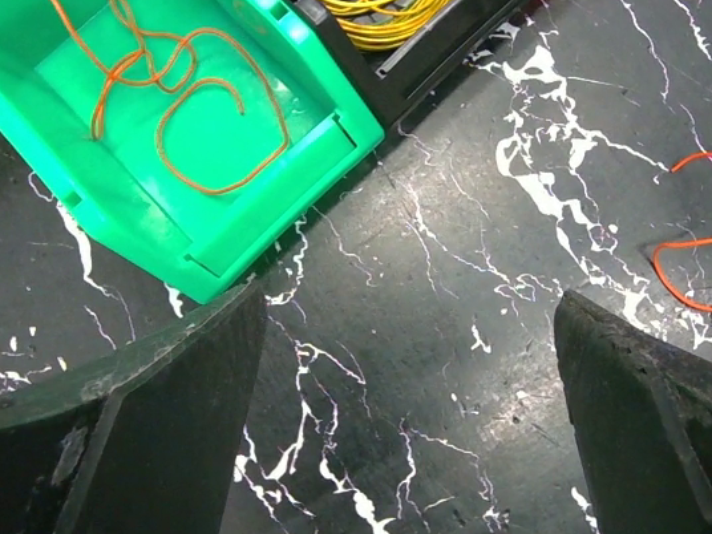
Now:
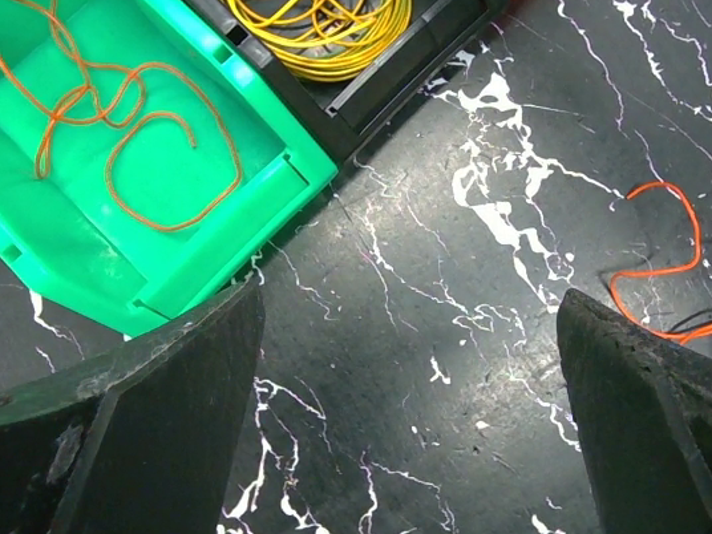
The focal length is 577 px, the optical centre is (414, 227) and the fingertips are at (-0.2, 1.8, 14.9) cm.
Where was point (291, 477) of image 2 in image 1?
[330, 441]
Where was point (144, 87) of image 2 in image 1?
[195, 55]
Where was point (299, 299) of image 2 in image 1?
[342, 265]
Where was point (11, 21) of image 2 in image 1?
out of view
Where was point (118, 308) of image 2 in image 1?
[170, 261]
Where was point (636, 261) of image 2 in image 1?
[680, 234]
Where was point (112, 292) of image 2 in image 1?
[163, 247]
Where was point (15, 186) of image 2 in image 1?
[72, 144]
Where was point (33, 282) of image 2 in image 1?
[92, 228]
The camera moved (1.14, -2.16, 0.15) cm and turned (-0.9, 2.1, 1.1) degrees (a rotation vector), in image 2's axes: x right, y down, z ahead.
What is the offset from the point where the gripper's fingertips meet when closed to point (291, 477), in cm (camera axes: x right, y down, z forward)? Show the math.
Same point in image 1: (330, 441)
Lens distortion: small
With the camera's turn undone = (330, 441) rotated by (0.9, -2.1, -1.1) degrees = (313, 434)
Shift in y = 434 − 477 = -43 px
Pixels from centre = 434 − 227 = 207 px
Depth = (focal length × move down − pixels from centre × move ahead) / shift = (577 × (-2.16) − 207 × 0.15) / (-43) = (-1246.32 − 31.05) / (-43) = -1277.37 / (-43) = 29.7 cm
Right of the camera = (x − centre x) × depth / focal length = (291 − 414) × 29.7 / 577 = -6.3 cm
Down from the camera = (y − centre y) × depth / focal length = (477 − 227) × 29.7 / 577 = 12.9 cm
Offset = (right, down, depth) − fingertips = (-6.3, 12.9, 29.7) − (-0.2, 1.8, 14.9) = (-6.1, 11.1, 14.8) cm
Would closing now pinch that exact spot? no
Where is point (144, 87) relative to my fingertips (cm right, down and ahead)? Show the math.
Same point in image 1: (195, 55)
Lens distortion: small
With the camera's turn undone = (195, 55) rotated by (0.9, -2.1, -1.1) degrees = (166, 47)
Shift in y = 47 − 87 = -40 px
Pixels from centre = 47 − 227 = -180 px
Depth = (focal length × move down − pixels from centre × move ahead) / shift = (577 × (-2.16) − (-180) × 0.15) / (-40) = (-1246.32 − (-27)) / (-40) = -1219.32 / (-40) = 30.5 cm
Right of the camera ≈ -14.4 cm
Down from the camera ≈ -7.5 cm
Offset = (right, down, depth) − fingertips = (-14.4, -7.5, 30.5) − (-0.2, 1.8, 14.9) = (-14.2, -9.3, 15.6) cm
Would closing now pinch that exact spot? no
